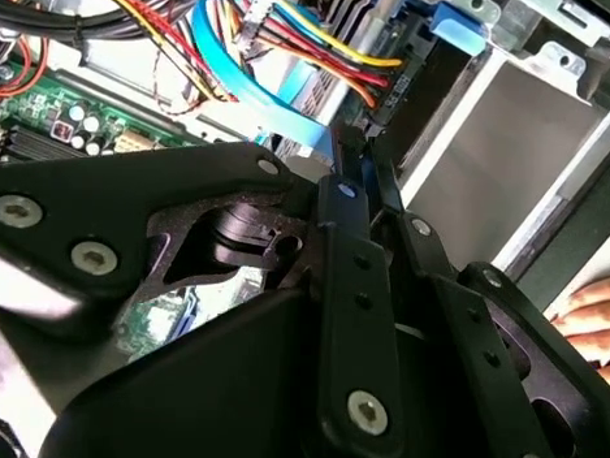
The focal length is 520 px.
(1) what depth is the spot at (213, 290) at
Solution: 37.2cm from the camera.
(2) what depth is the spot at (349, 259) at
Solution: 9.3cm from the camera.
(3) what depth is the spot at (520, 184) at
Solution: 22.2cm from the camera.
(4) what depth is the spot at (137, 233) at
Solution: 7.8cm from the camera.
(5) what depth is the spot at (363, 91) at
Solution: 16.2cm from the camera.
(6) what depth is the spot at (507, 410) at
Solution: 7.6cm from the camera.
